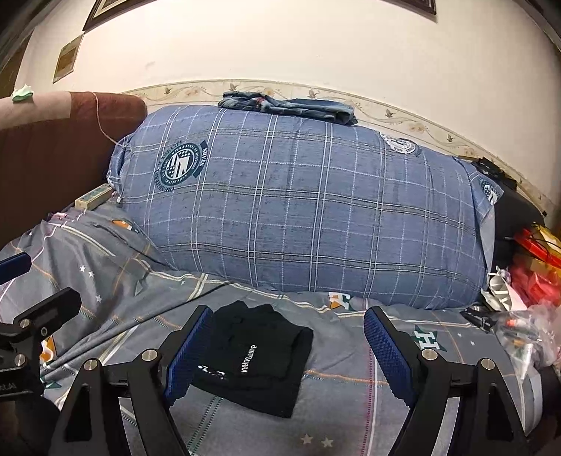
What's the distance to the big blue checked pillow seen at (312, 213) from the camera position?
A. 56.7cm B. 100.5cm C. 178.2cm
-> A. 56.7cm
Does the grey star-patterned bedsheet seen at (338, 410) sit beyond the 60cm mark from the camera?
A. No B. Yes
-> A. No
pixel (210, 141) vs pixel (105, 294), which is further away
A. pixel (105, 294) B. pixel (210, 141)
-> B. pixel (210, 141)
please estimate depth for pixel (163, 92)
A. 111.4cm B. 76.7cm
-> B. 76.7cm
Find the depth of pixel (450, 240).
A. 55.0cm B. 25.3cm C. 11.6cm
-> A. 55.0cm
